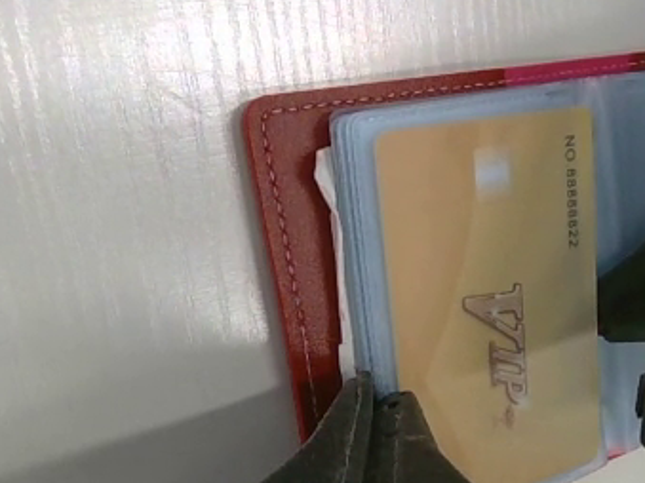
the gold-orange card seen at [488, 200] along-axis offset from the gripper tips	0.035 m
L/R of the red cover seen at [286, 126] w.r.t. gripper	left
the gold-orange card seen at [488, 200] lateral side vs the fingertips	right
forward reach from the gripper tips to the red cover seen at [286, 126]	0.033 m
